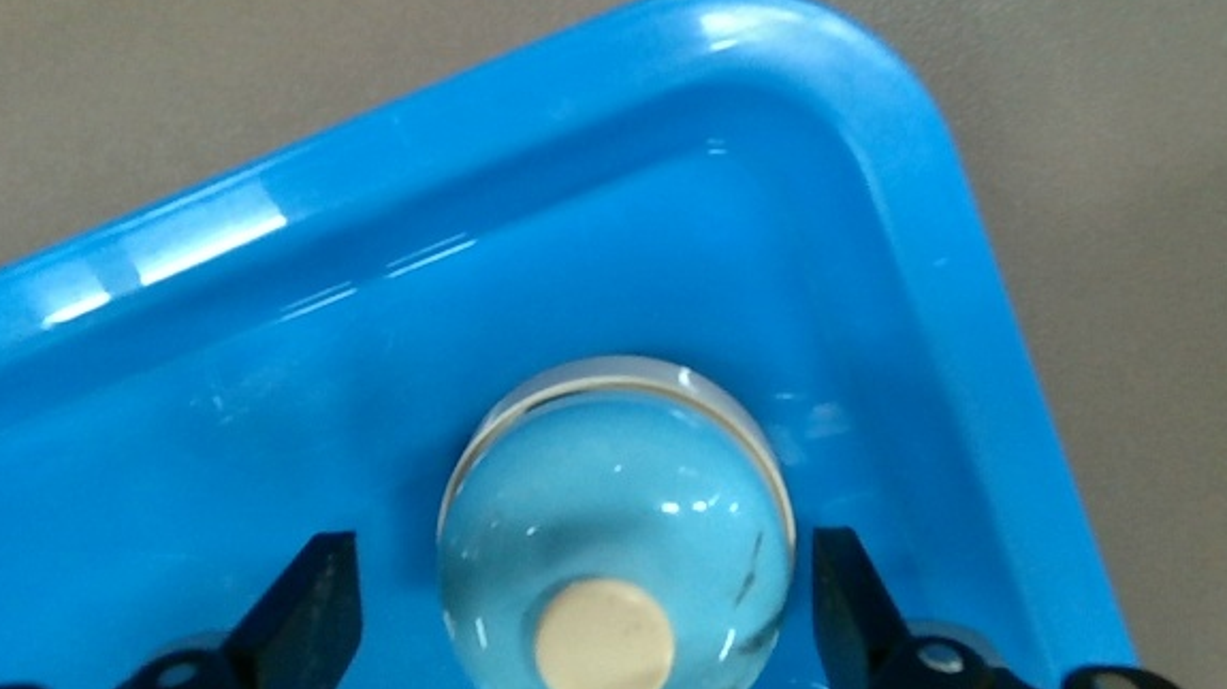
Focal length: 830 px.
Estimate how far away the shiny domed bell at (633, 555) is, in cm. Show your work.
True size ≈ 5.8 cm
Edge pixels: (438, 555), (797, 555)
Size in the image = 797 − 438 = 359 px
Depth = focal length × true size ÷ size in the image = 830 × 5.8 ÷ 359 = 13.4 cm
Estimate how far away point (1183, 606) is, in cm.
16.1
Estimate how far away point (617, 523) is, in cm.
12.3
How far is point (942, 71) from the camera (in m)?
0.151
